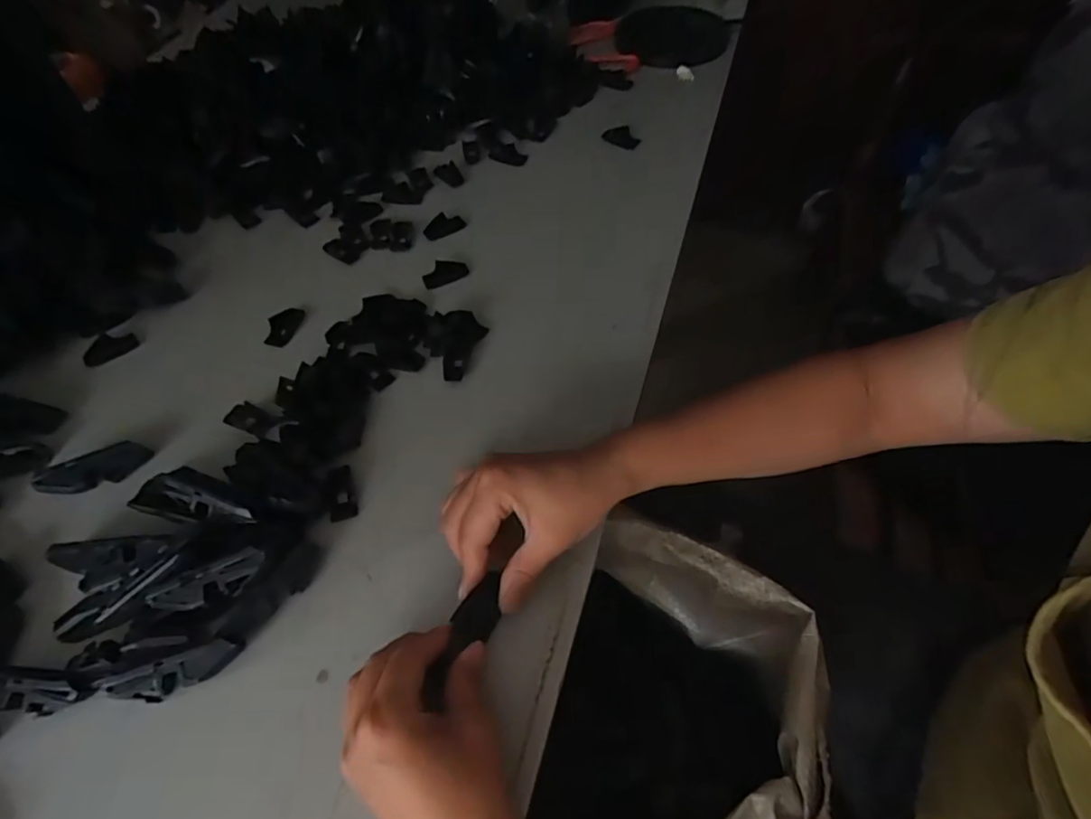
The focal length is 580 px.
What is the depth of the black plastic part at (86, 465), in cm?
41.6
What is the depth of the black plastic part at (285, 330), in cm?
49.8
